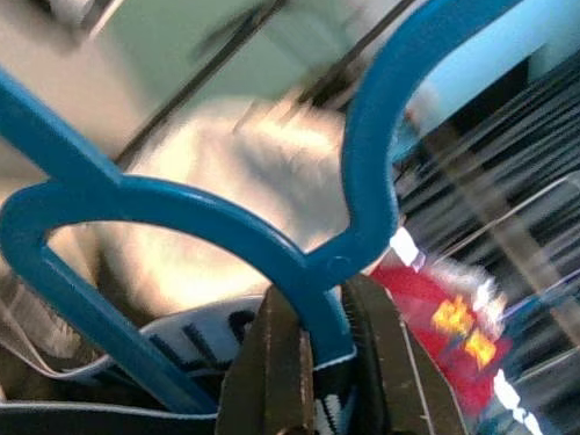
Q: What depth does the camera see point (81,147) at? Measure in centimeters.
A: 7.3 cm
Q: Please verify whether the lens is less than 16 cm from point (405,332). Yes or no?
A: Yes
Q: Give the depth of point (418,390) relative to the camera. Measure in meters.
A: 0.068 m
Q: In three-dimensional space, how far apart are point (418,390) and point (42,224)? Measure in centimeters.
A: 6.8 cm
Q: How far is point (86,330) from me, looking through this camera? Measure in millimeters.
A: 98 mm
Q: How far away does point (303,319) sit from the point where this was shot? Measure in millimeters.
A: 79 mm
